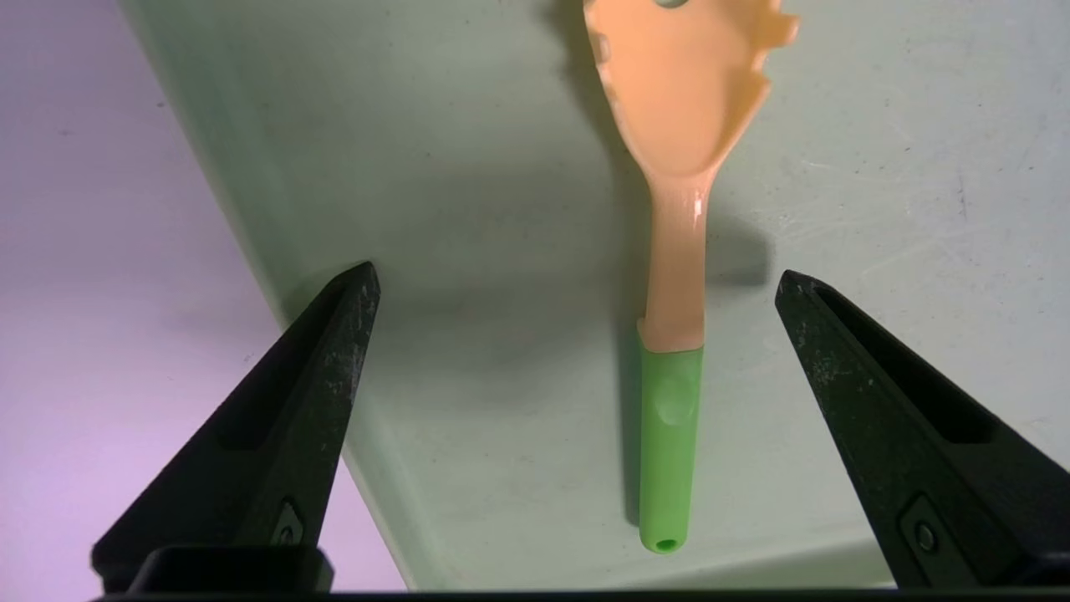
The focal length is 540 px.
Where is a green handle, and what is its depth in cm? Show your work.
Location: (670, 369)
Endpoints: (641, 448), (695, 448)
Size in pixels = 695 - 641 = 54 px
True size: about 1.3 cm
Distance = focal length * true size / size in pixels = 540 * 1.3 / 54 = 13.0 cm
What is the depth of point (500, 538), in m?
0.162
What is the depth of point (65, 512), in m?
0.140
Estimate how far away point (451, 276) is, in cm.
12.2
